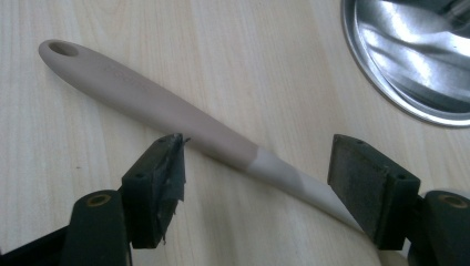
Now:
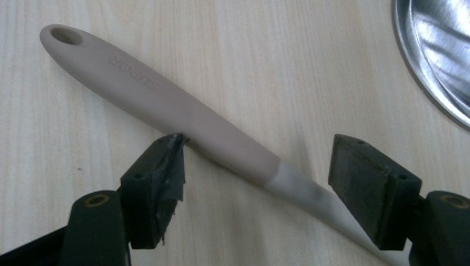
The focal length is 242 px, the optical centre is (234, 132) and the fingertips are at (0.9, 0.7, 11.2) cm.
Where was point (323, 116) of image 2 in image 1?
[292, 110]
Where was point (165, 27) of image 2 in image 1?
[150, 39]
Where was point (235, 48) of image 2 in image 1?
[213, 55]
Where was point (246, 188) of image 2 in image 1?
[230, 174]
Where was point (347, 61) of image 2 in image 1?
[308, 63]
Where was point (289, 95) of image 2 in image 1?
[262, 94]
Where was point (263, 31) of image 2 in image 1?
[236, 40]
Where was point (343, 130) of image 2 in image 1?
[310, 120]
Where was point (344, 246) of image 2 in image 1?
[318, 219]
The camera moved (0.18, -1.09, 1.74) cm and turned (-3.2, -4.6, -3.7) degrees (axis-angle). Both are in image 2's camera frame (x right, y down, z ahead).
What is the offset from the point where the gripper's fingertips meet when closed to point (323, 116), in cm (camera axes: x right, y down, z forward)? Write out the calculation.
Match in image 1: (292, 110)
Lens distortion: small
Without the rotation = (292, 110) rotated by (3.2, 4.6, 3.7) degrees = (315, 100)
Disparity in y = 100 - 116 = -16 px
Pixels from centre = 100 - 132 = -32 px
Depth = (focal length · move down - pixels from centre · move ahead) / disparity = (242 · (-1.09) - (-32) · 1.74) / (-16) = (-263.78 - (-55.68)) / (-16) = -208.1 / (-16) = 13.0 cm
Right of the camera = (x - centre x) · depth / focal length = (323 - 234) · 13.0 / 242 = 4.8 cm
Down from the camera = (y - centre y) · depth / focal length = (116 - 132) · 13.0 / 242 = -0.9 cm
From the fingertips = (right, down, depth) - fingertips = (4.8, -0.9, 13.0) - (0.9, 0.7, 11.2) = (3.9, -1.6, 1.8) cm
Is that point where the fingertips would close? no
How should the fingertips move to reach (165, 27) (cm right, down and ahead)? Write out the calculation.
Match in image 1: (150, 39)
Lens distortion: small
Without the rotation = (150, 39) rotated by (3.2, 4.6, 3.7) degrees = (176, 21)
Disparity in x = 176 - 165 = 11 px
Pixels from centre = 176 - 234 = -58 px
Depth = (focal length · move right - pixels from centre · move ahead) / disparity = (242 · 0.18 - (-58) · 1.74) / 11 = (43.56 - (-100.92)) / 11 = 144.48 / 11 = 13.1 cm
Right of the camera = (x - centre x) · depth / focal length = (165 - 234) · 13.1 / 242 = -3.7 cm
Down from the camera = (y - centre y) · depth / focal length = (27 - 132) · 13.1 / 242 = -5.7 cm
From the fingertips = (right, down, depth) - fingertips = (-3.7, -5.7, 13.1) - (0.9, 0.7, 11.2) = (-4.6, -6.4, 1.9) cm
Is that point where the fingertips would close? no
